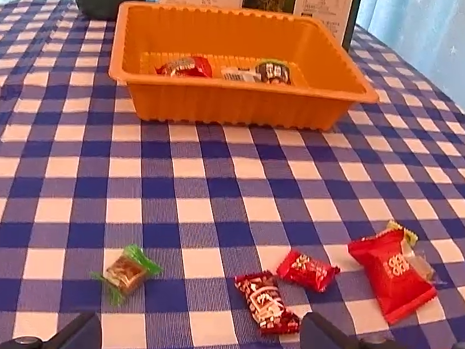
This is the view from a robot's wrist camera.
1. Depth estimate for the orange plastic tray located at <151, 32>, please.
~523 mm
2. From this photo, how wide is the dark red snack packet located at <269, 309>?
~23 mm
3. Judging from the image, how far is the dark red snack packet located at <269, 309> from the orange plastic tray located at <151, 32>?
~412 mm
